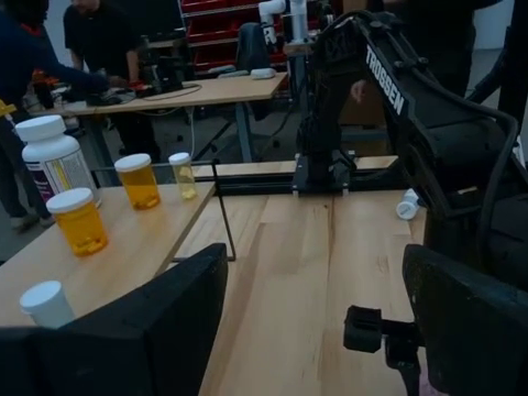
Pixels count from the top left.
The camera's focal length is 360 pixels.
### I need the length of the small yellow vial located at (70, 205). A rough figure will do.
75 mm

